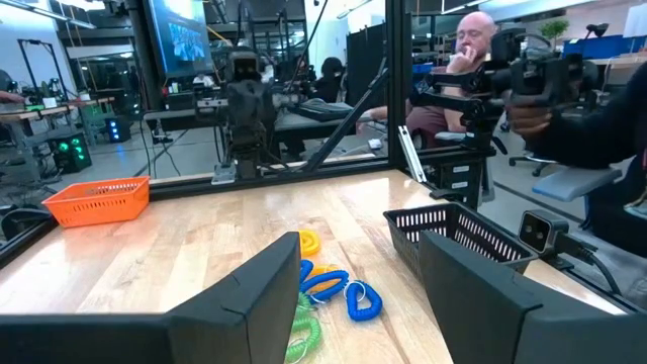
The gripper must shift which way to line up with the blue keychain at 360,314, left or right?
Right.
Per the end effector's camera, does it need to go up or down to point at the blue keychain at 360,314?
Down.
How far forward of the tool tip is the blue keychain at 360,314, along the tool axis?
6.6 in.
